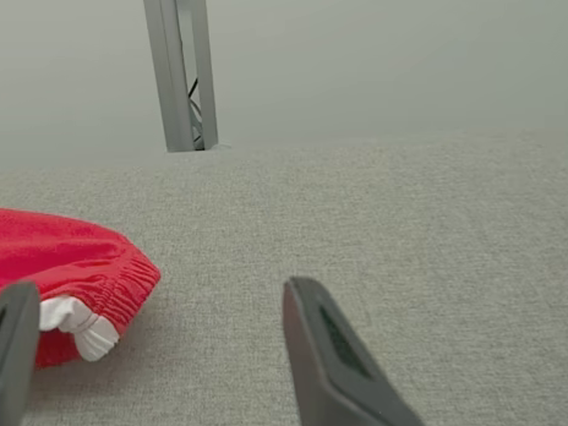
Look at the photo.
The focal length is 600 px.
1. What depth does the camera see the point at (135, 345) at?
approximately 247 millimeters
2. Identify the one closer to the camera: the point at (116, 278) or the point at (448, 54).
the point at (116, 278)
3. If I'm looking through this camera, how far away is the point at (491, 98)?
approximately 746 millimeters
